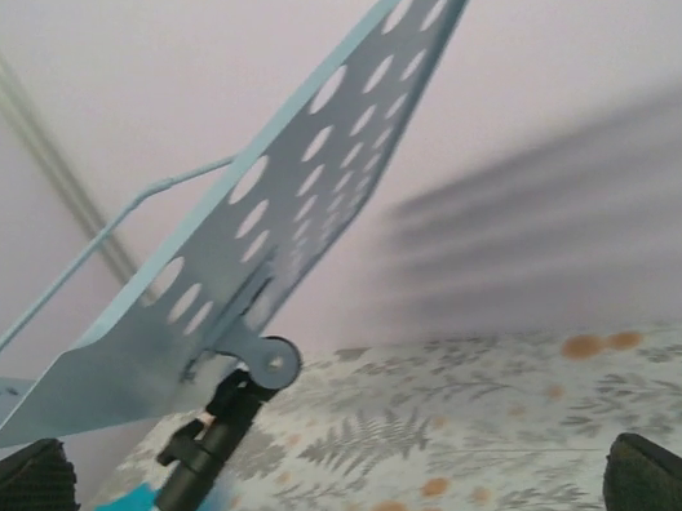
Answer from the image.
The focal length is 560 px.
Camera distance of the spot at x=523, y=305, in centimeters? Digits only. 60.7
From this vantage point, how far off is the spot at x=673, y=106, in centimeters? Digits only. 44.5
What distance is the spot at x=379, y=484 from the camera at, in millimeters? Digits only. 520
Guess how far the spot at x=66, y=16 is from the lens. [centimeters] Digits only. 68.4
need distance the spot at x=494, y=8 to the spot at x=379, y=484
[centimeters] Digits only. 43.6
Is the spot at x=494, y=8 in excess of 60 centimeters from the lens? no
